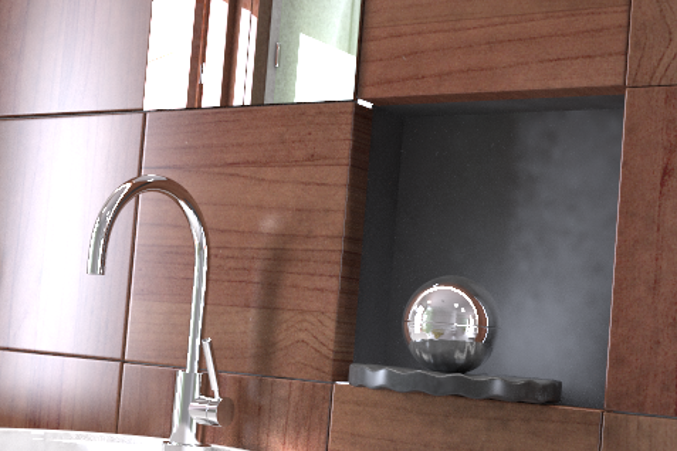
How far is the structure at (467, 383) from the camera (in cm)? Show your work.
Endpoints: (348, 375), (561, 394)
Real size ≈ 22.4 cm
Size in pixels = √((561 − 348)² + (394 − 375)²) = 214 px
Focal length ≈ 1260 px
Distance from the camera = focal length × real size ÷ size in pixels = 1260 × 22.4 ÷ 214 = 131.9 cm
